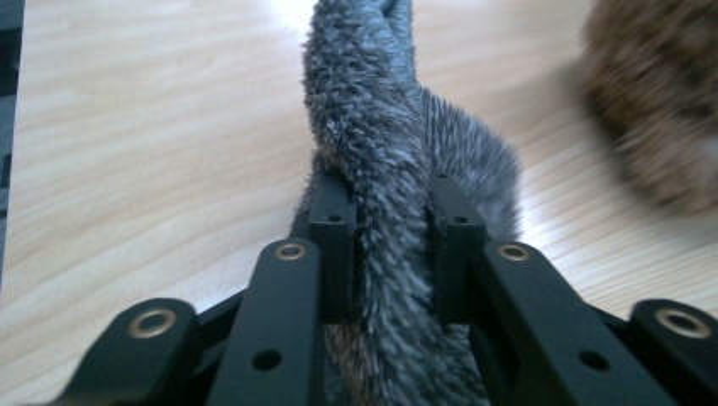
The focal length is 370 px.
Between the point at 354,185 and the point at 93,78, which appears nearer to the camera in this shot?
the point at 354,185

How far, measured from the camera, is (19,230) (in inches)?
6.59

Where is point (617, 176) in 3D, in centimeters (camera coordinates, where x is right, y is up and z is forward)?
(13.4, 1.4, 19.0)

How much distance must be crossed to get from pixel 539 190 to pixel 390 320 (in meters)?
0.14

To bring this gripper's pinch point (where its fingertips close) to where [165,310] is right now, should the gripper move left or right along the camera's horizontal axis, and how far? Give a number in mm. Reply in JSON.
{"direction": "left", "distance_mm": 37}

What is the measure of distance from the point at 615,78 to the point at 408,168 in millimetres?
162

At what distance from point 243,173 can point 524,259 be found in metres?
0.15

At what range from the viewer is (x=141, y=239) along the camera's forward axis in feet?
0.55

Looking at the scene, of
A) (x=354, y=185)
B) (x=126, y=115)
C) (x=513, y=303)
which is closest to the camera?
(x=513, y=303)

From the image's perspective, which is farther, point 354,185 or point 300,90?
point 300,90

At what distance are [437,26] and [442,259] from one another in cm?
21.2

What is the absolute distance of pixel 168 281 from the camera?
157mm

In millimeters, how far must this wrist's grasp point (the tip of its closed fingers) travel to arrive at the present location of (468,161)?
42

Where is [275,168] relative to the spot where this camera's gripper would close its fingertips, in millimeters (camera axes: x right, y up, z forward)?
(-47, 13, 79)

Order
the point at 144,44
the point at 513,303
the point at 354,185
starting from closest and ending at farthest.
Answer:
1. the point at 513,303
2. the point at 354,185
3. the point at 144,44

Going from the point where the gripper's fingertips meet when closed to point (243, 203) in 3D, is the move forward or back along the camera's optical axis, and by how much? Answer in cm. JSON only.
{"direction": "forward", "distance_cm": 6.8}

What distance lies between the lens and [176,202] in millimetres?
176

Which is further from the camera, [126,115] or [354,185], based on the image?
[126,115]

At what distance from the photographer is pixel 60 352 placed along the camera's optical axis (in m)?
0.14

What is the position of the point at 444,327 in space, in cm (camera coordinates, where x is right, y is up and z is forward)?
(2.0, -2.8, 8.4)

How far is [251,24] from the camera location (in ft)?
0.79

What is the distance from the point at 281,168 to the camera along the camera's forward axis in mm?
187

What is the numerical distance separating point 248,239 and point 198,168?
49mm

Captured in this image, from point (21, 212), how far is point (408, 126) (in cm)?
19.0

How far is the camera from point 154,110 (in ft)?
0.67

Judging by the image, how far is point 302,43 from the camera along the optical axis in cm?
23.1

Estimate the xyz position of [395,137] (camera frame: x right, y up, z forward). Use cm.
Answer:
(0.9, 1.7, 9.4)
